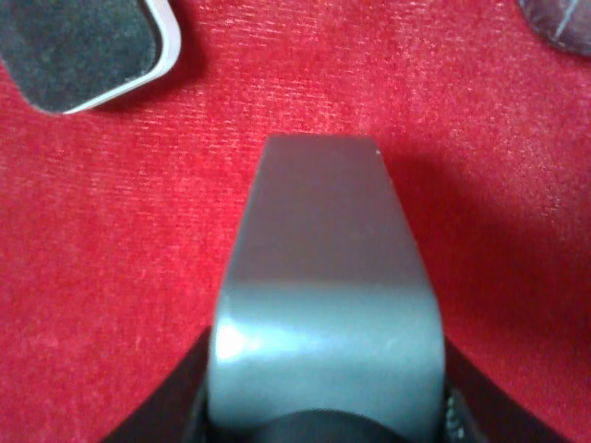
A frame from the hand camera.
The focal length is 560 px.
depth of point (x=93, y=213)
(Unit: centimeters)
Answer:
About 24.9 cm
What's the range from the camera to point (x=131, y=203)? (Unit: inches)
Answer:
About 9.7 in
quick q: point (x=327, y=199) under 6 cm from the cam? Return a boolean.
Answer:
False
